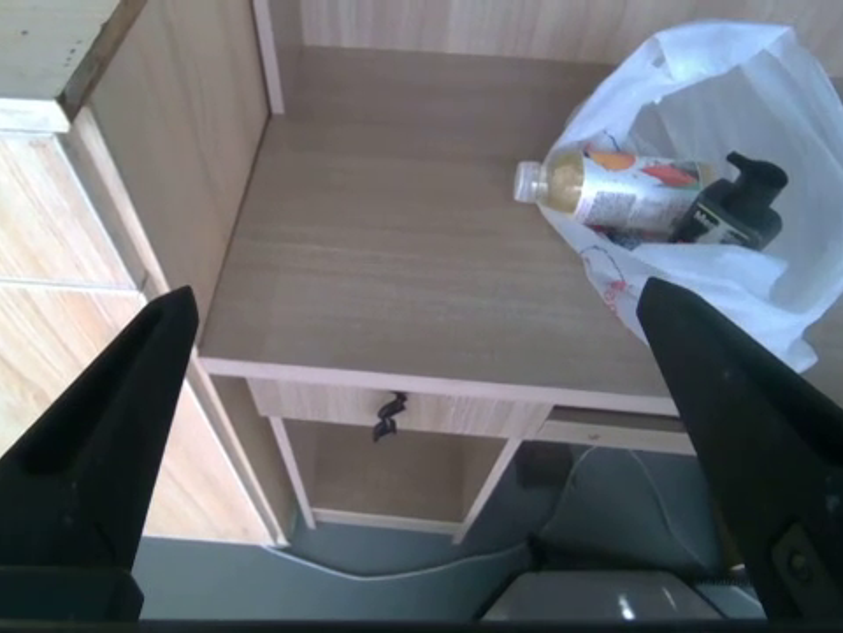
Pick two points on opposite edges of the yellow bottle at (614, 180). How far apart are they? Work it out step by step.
Physical span ≈ 6.9 cm
Edges: (610, 226), (617, 153)
Span in pixels = √((617 − 610)² + (226 − 153)²) = 73 px
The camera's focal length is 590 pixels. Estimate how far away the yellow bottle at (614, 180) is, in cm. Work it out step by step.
Depth = focal length × physical span ÷ span in pixels = 590 × 6.9 ÷ 73 = 55.8 cm
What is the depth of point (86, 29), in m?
0.313
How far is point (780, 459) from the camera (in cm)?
8.7
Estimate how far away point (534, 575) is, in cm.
108.1
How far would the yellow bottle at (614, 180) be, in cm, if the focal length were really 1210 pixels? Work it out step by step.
Depth = focal length × physical span ÷ span in pixels = 1210 × 6.9 ÷ 73 = 114.4 cm
